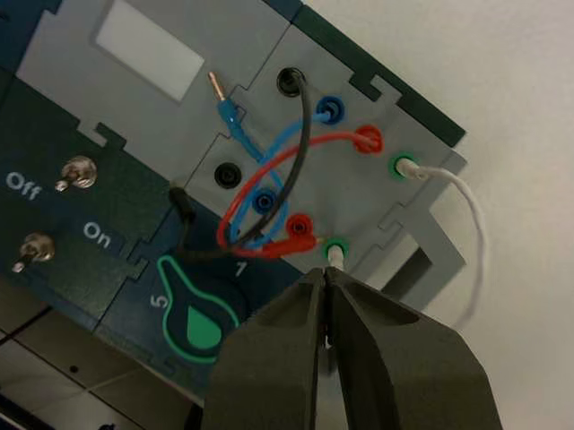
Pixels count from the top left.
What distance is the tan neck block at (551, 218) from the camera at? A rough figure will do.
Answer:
No tan neck block in this image
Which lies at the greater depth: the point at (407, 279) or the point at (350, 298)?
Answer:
The point at (407, 279)
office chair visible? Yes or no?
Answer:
No
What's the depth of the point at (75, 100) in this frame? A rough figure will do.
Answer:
Roughly 20 centimetres
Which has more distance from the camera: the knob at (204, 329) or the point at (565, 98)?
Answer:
The point at (565, 98)
